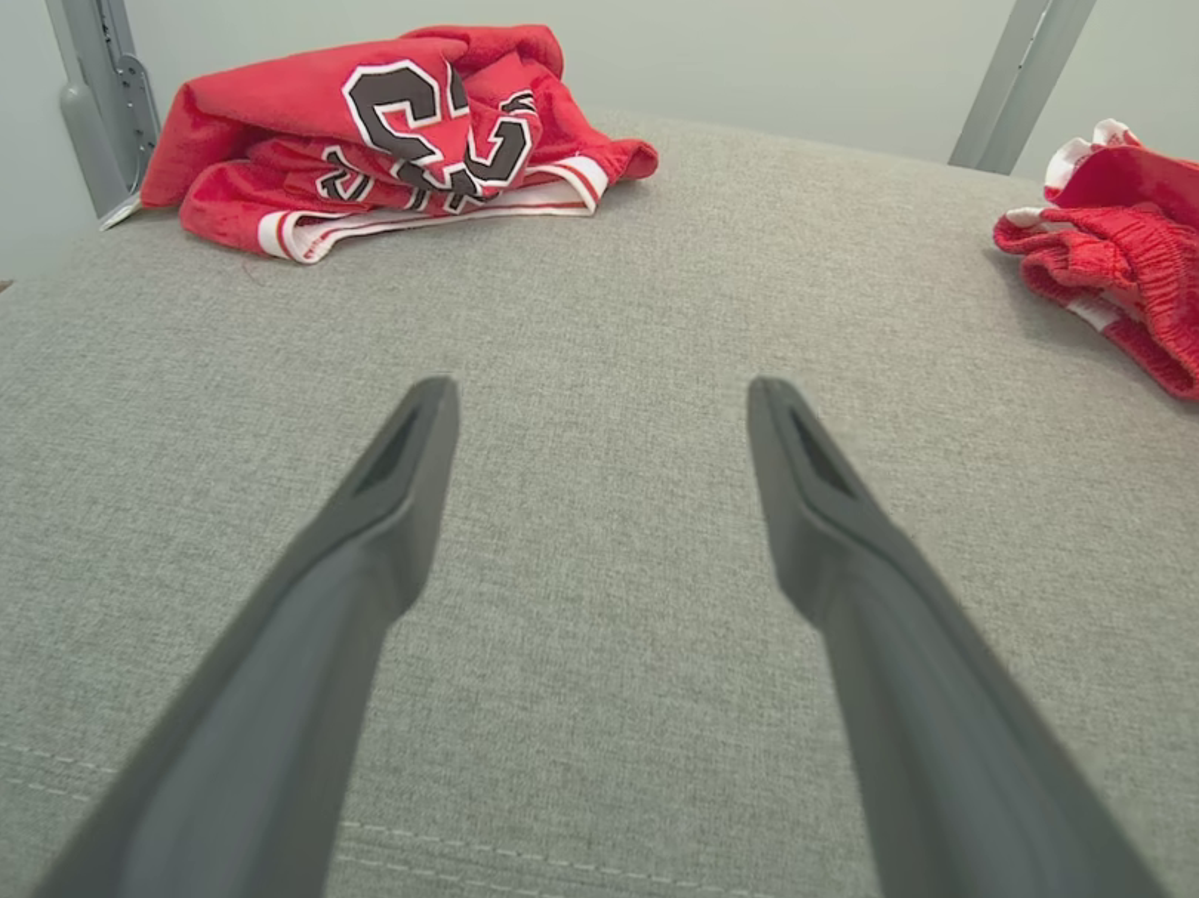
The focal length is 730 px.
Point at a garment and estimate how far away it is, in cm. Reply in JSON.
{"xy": [412, 130], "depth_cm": 32.5}
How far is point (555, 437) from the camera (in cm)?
25.8
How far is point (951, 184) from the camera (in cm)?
47.2
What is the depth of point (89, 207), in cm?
80.4
